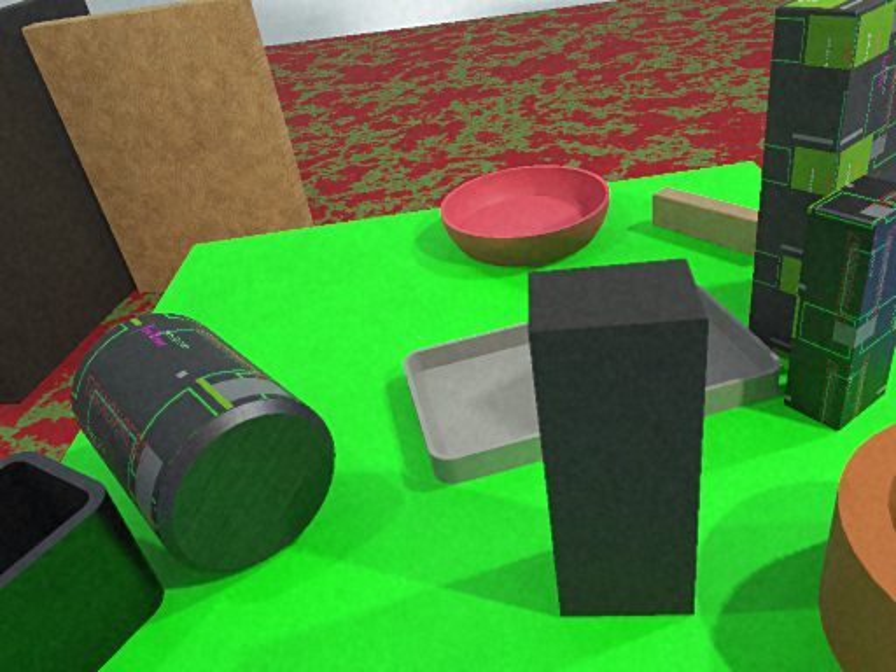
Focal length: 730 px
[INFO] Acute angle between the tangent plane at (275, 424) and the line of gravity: 0 deg
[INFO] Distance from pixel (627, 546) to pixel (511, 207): 33.9 cm
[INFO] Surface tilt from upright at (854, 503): 90 deg
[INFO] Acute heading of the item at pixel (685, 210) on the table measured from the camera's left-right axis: 52 deg
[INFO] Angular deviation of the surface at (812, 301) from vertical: 0 deg
